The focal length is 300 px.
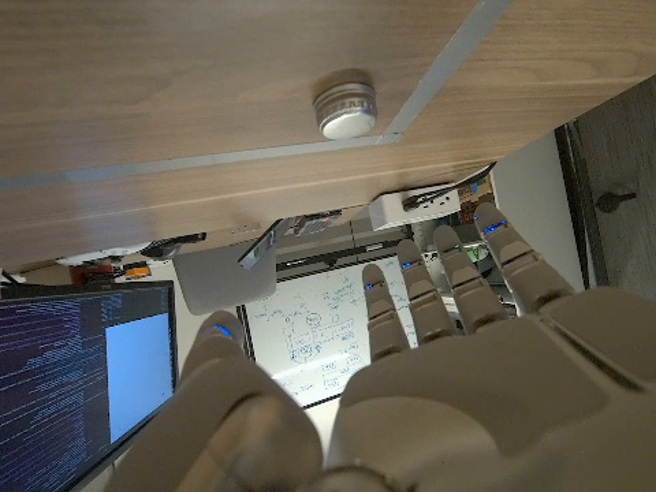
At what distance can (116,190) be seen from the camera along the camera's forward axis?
26.4cm

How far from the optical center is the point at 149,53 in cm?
13.4

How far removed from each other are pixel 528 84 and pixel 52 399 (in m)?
0.841

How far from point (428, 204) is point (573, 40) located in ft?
1.006

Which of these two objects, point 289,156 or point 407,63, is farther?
point 289,156

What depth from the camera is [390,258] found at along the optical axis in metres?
2.093

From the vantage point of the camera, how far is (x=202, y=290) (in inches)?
61.33

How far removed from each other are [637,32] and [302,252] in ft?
6.335

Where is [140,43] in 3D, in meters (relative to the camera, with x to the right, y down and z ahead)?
(-0.069, -0.070, 0.128)

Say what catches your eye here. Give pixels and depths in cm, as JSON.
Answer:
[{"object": "bottle cap", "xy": [345, 104], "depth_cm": 17.1}]

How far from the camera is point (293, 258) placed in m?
2.041

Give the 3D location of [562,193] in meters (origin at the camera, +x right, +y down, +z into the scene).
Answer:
(1.224, -0.254, 1.440)

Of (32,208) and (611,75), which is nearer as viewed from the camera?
(611,75)

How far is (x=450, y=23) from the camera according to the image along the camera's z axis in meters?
0.139

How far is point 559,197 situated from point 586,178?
137 millimetres

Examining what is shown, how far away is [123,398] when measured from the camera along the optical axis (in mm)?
795

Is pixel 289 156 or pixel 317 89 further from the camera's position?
pixel 289 156

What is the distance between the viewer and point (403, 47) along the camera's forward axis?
15.0 centimetres
